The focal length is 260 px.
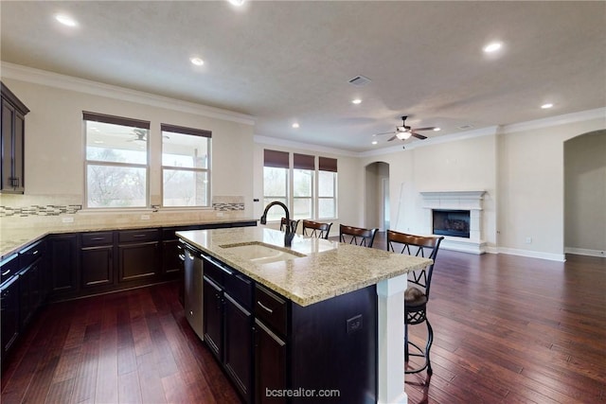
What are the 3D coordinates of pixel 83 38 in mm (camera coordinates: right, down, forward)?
(-2317, -1731, 2729)

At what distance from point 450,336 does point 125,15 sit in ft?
14.1

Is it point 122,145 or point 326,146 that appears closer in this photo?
point 122,145

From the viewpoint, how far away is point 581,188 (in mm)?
6035

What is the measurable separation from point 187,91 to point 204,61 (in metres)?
1.10

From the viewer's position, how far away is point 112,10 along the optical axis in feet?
7.66

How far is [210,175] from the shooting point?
4957mm

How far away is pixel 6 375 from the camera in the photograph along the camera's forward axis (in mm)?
1903

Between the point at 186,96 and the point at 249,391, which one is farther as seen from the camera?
the point at 186,96

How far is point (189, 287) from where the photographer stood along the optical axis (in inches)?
99.5

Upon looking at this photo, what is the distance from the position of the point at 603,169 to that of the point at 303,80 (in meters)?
7.07

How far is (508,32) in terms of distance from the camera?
2609 mm

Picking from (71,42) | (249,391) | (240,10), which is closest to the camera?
(249,391)

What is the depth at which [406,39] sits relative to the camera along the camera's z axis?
272cm

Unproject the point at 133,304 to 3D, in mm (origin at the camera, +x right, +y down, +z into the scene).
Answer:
(-2102, 1272, 3211)

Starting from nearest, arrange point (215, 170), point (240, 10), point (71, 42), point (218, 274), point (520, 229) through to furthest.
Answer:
point (218, 274), point (240, 10), point (71, 42), point (215, 170), point (520, 229)

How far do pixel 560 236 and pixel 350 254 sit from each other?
6150 millimetres

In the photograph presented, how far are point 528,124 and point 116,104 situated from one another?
8.12 metres

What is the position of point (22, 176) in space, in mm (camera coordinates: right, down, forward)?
(-3609, -329, 3318)

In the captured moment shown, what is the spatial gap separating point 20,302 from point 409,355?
341cm

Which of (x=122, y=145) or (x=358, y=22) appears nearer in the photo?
(x=358, y=22)

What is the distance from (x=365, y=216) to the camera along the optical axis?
31.1ft

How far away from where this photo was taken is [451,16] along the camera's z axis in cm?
238
